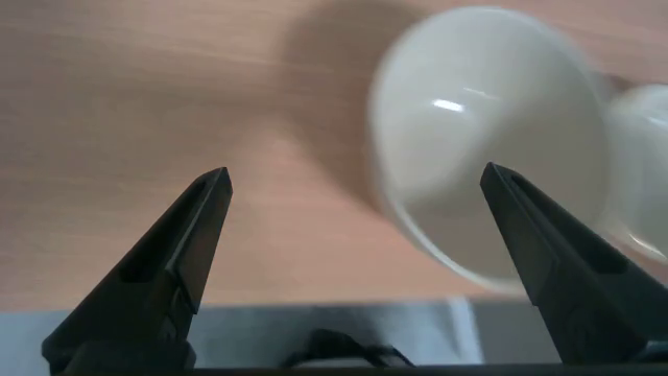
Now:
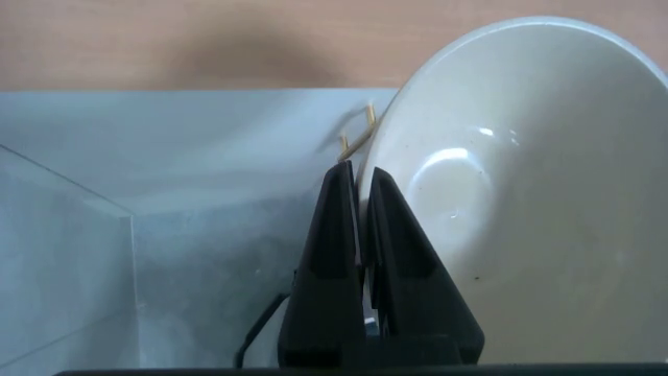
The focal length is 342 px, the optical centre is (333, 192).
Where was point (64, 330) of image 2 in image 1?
out of view
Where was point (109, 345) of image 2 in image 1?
out of view
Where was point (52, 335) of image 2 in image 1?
out of view
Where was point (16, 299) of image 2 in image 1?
out of view
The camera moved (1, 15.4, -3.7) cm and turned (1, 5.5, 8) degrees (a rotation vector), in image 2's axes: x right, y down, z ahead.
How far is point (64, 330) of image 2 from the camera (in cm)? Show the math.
Same point in image 1: out of view, so can't triangulate
Estimated depth ~ 48.6 cm
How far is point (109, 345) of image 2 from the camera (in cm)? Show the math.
Same point in image 1: out of view, so can't triangulate
Estimated depth ~ 64.3 cm
